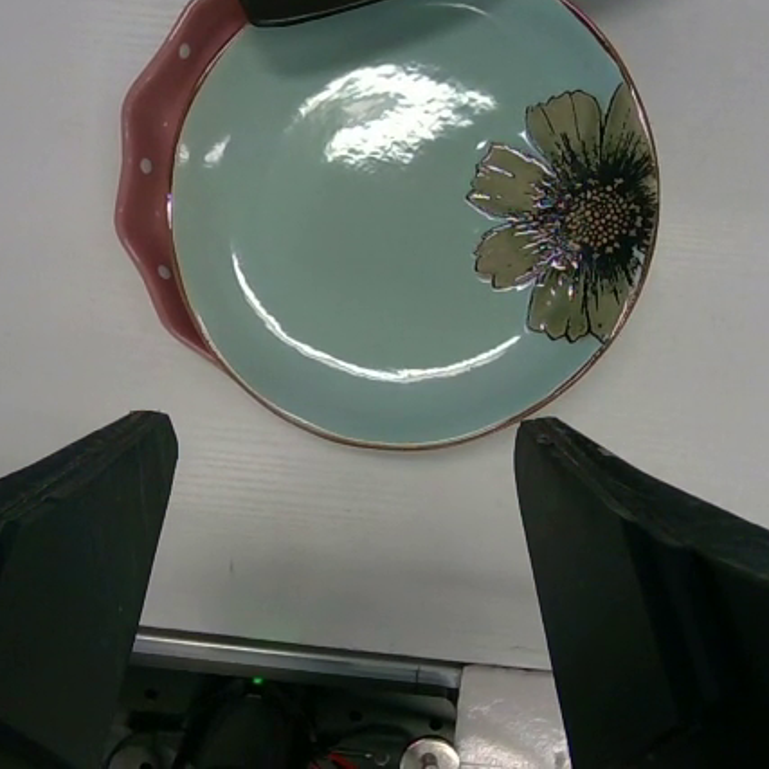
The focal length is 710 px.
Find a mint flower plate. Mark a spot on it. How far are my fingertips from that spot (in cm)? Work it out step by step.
Where the fingertips would meet: at (342, 429), depth ~ 14.9 cm
Mint flower plate: at (388, 206), depth ~ 29.6 cm
Ahead = object depth - fingertip depth = 29.6 - 14.9 = 14.7 cm
Right of the fingertips ~ 1.4 cm
Down from the fingertips ~ -7.7 cm
Total distance = sqrt(ahead**2 + right**2 + down**2) = sqrt(14.7**2 + 1.4**2 + (-7.7)**2) = 16.7 cm
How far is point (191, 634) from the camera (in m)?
0.345
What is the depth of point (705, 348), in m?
0.326
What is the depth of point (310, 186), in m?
0.296
